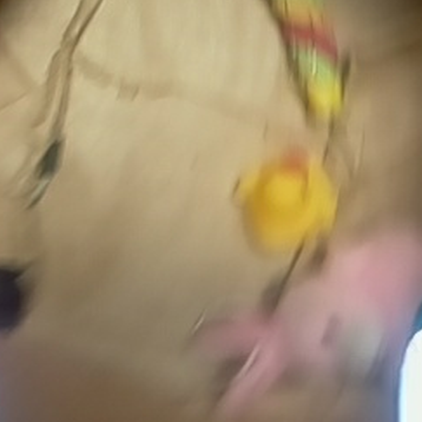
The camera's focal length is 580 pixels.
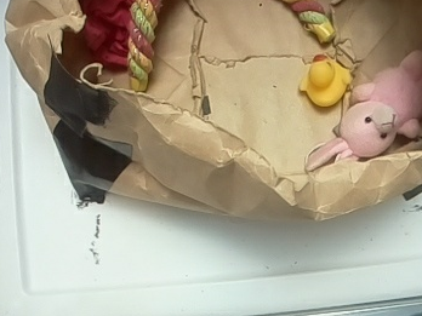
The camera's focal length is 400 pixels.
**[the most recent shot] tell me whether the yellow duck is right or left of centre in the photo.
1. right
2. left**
1.

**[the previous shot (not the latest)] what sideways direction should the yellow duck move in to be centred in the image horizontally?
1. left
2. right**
1.

